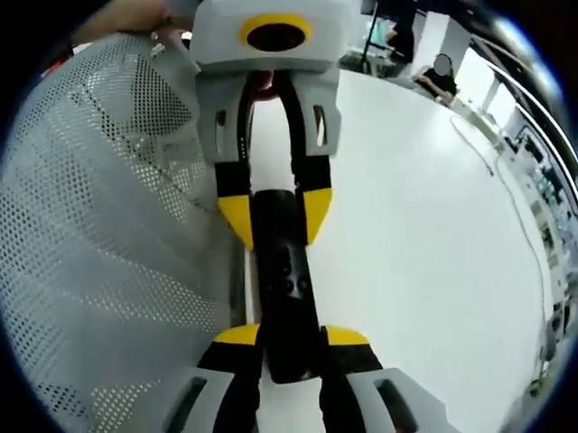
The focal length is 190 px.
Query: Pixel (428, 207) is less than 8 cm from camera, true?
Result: no
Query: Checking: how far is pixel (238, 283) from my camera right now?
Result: The camera is 14.0 cm from pixel (238, 283).
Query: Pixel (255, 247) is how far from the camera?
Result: 14.5 cm, roughly.
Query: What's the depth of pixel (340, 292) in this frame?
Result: It's roughly 14.1 cm from the lens.
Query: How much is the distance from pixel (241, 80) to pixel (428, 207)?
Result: My estimate is 23.5 cm.
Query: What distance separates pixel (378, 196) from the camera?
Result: The camera is 19.0 cm from pixel (378, 196).
